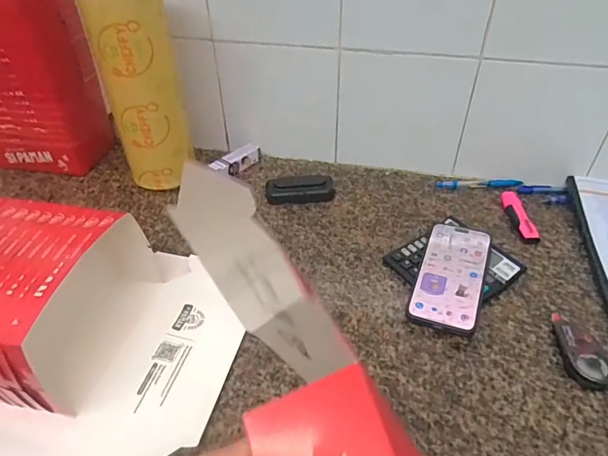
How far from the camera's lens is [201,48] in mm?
706

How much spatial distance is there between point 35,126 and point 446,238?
2.167 feet

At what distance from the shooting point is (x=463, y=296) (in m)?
0.517

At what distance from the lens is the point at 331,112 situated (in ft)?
2.408

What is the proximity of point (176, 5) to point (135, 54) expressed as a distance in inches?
5.28

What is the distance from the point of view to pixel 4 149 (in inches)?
29.58

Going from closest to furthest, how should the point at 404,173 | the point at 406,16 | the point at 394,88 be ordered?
1. the point at 406,16
2. the point at 394,88
3. the point at 404,173

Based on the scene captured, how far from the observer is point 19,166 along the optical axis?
77.2 centimetres

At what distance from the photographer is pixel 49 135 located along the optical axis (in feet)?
2.369

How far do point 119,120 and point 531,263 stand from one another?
62.0 centimetres

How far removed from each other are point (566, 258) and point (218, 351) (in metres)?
0.472

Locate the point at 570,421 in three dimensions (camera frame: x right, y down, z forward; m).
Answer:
(0.259, 0.188, 0.425)

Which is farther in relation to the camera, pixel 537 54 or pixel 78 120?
pixel 78 120

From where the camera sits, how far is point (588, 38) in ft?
1.878

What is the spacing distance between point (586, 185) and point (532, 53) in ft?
0.760

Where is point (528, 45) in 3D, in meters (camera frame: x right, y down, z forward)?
(0.306, -0.248, 0.595)

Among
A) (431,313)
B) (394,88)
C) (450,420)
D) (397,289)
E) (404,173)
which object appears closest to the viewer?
(450,420)

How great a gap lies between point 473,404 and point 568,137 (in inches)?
18.36

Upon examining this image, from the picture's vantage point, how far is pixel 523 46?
0.598m

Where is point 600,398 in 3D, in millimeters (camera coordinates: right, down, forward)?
(299, 172, 441)

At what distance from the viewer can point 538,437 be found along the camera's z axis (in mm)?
415

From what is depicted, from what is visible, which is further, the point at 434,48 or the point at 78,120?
the point at 78,120

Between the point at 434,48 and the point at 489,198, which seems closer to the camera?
the point at 434,48
